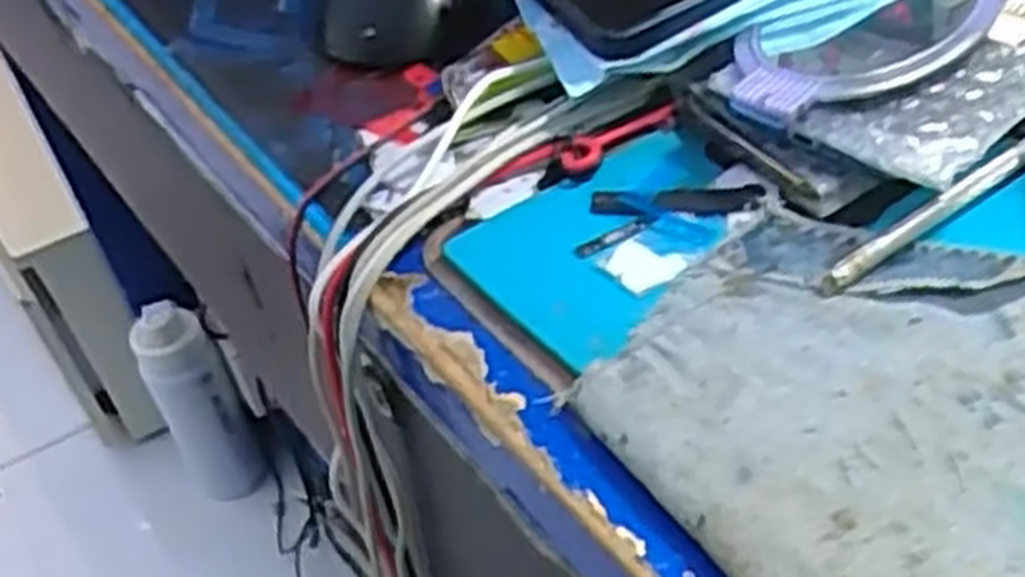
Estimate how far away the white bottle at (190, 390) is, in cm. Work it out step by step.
Edges: (148, 305), (248, 497)
Actual span ≈ 23.8 cm
Span in pixels = √((248 - 148)² + (497 - 305)²) = 216 px
Focal length ≈ 1140 px
Depth = focal length × actual span / span in pixels = 1140 × 23.8 / 216 = 125.6 cm
